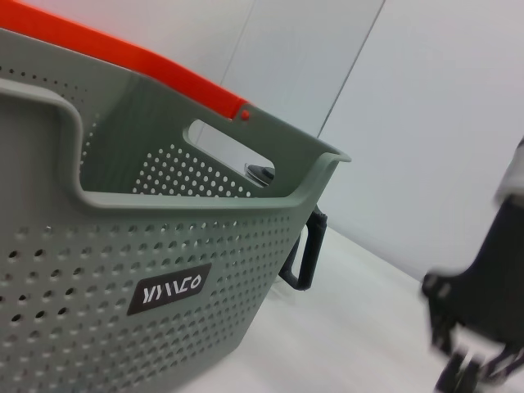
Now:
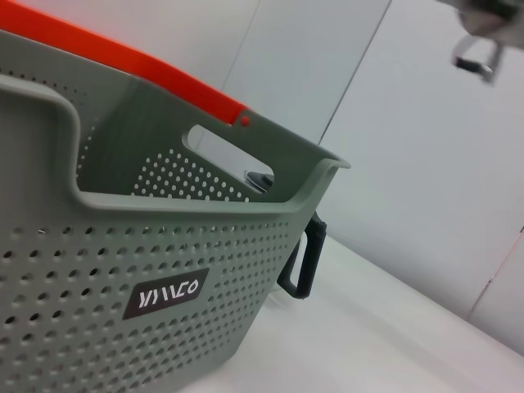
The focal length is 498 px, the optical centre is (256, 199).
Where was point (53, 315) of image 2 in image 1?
[59, 312]
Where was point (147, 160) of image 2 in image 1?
[149, 156]
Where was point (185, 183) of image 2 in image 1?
[186, 178]
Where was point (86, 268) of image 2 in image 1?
[90, 265]
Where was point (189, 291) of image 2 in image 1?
[192, 286]
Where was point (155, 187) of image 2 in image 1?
[156, 182]
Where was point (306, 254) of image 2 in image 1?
[307, 246]
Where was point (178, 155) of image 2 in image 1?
[179, 151]
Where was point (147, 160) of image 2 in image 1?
[149, 155]
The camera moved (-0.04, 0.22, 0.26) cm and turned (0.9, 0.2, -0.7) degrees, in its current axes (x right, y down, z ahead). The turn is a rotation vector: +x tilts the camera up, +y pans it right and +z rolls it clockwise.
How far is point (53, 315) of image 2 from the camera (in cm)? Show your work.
Same point in image 1: (59, 312)
Lens distortion: small
Corrected for the turn = (59, 312) rotated by (-0.9, -0.2, 0.7) degrees = (55, 318)
Shift in y = 318 - 315 = 3 px, too small to triangulate
Estimated depth ≈ 21.2 cm
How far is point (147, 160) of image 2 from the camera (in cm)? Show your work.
Same point in image 1: (149, 156)
Lens distortion: small
Corrected for the turn = (149, 156) rotated by (-0.9, -0.2, 0.7) degrees = (148, 163)
Shift in y = 163 - 160 = 3 px, too small to triangulate
Estimated depth ≈ 50.6 cm
